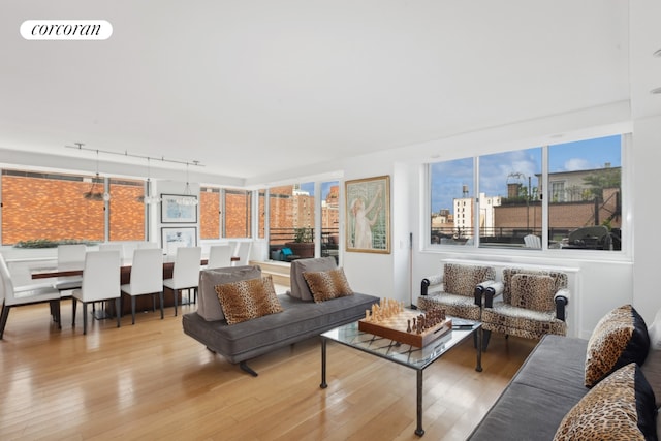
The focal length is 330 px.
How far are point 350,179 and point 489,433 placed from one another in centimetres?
454

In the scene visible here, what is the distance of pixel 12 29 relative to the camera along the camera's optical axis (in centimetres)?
193

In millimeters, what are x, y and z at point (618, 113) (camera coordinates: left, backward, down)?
(-2729, -3125, -1019)

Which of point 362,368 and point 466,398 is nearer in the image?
point 466,398

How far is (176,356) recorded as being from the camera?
10.9 ft

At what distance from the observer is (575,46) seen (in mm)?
2133

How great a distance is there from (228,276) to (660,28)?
11.2ft

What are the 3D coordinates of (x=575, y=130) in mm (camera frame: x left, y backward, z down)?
(-2517, -3381, -922)

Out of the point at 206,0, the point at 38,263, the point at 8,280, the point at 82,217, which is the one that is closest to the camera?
the point at 206,0

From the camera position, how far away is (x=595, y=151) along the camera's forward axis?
3.81 meters

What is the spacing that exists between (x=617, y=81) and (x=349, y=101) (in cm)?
218

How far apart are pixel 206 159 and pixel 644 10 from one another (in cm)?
573

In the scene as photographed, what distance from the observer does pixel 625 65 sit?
2391mm

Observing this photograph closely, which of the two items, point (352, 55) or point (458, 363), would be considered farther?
point (458, 363)

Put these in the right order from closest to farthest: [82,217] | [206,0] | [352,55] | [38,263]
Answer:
[206,0] → [352,55] → [38,263] → [82,217]

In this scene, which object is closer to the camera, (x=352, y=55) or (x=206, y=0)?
(x=206, y=0)

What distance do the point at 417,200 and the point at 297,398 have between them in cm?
357

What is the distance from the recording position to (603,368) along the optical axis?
1.76 meters

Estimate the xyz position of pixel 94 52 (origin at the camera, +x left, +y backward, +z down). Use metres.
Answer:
(1.56, -2.18, -1.11)

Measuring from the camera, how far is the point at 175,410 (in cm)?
237

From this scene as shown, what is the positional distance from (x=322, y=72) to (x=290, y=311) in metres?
2.26

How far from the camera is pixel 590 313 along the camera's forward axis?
3604mm

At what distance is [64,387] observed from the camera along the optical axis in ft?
8.80
